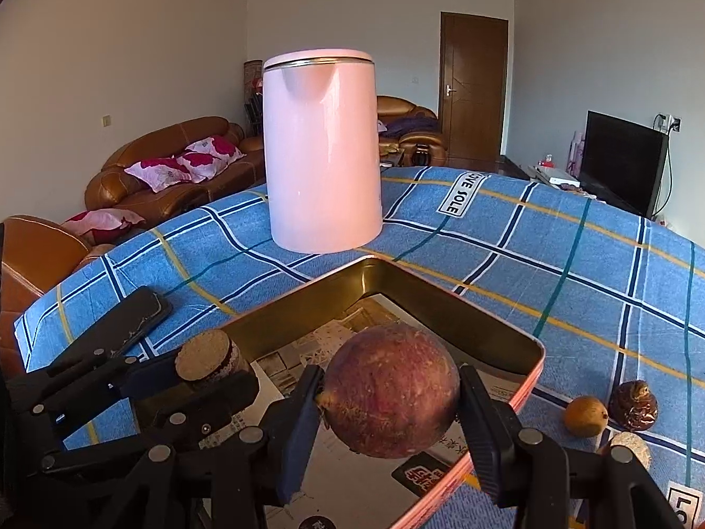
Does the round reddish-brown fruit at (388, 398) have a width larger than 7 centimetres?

no

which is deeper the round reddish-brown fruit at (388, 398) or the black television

the black television

